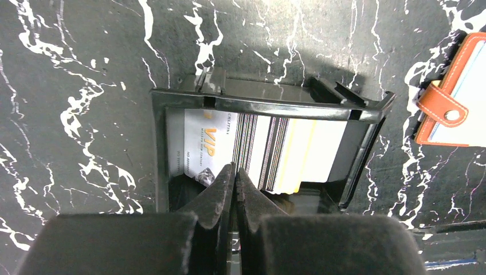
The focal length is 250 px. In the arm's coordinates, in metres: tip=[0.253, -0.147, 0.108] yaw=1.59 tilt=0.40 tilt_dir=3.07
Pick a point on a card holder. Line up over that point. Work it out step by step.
Card holder: at (447, 111)
Going straight down, the gripper lands at: (232, 128)
Offset right in the image ≈ 0.185 m
Offset up in the image ≈ 0.009 m
Image right, in the arm's axes = (cos(yaw), sin(yaw)) = (cos(1.59), sin(1.59)) = (-0.019, 1.000)
Image up, in the arm's axes = (-sin(yaw), cos(yaw)) = (-1.000, -0.019)
Move = offset right × image right + offset up × image up = 0.185 × (-0.019, 1.000) + 0.009 × (-1.000, -0.019) = (-0.013, 0.185) m
Target = tip + move = (0.253, -0.147) + (-0.013, 0.185) = (0.240, 0.038) m
Distance to move = √((-0.013)² + 0.185²) = 0.185 m
Already lined up (within 0.02 m)? 0.185 ≥ 0.02, so no
